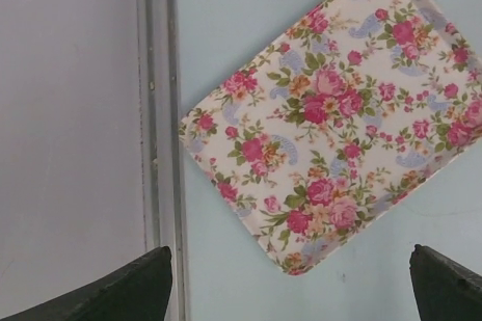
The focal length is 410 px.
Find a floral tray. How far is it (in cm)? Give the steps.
Location: (370, 94)
Edges: (230, 206), (454, 27)
Size in pixels = √((454 - 230)² + (206 - 27)²) = 287 px
Real size ≈ 30.0 cm
Depth = focal length × real size / size in pixels = 410 × 30.0 / 287 = 42.9 cm
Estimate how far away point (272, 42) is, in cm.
43.3
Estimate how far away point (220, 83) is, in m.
0.445
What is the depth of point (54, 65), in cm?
34.8
